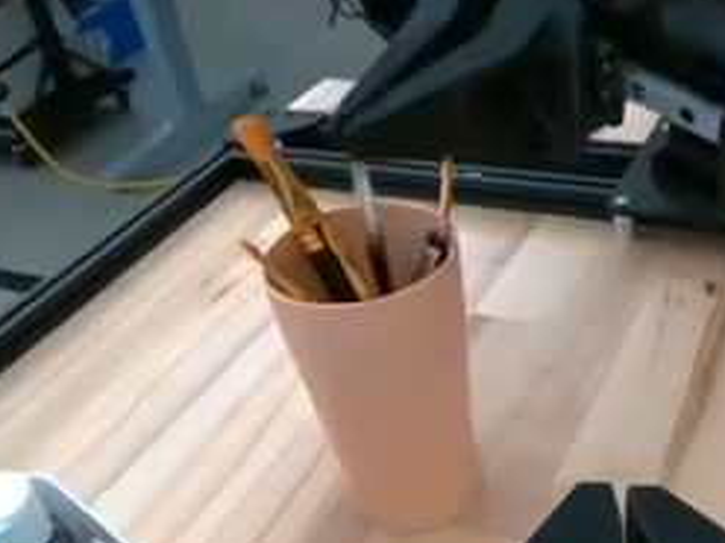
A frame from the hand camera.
1. Do you think the point at column 529, row 274 or the point at column 415, row 350 is closer to the camera?
point at column 415, row 350
2. Could you work out the distance between the point at column 617, row 198 and the point at column 532, row 421, in metres? Digits only.
0.189
3. So how far away from us is the point at column 532, row 421 in this picture, in metres? Digits only.
0.465
4. Does the point at column 694, row 485 lie beyond 0.52 m of the camera?
No
5. How far is the point at column 711, row 388 from me, looking through this camera, in metres? Digits only.
0.457
6. Please report the distance between the lens and the point at column 324, row 27. Measure in metres. Digits only.
3.717
7. Tell me the distance from the viewpoint to the point at column 617, row 198. Measure in metres. Digits only.
0.589
8. How distant is the point at column 415, row 350 from the point at column 324, row 27, in metres? Digits only.
3.483
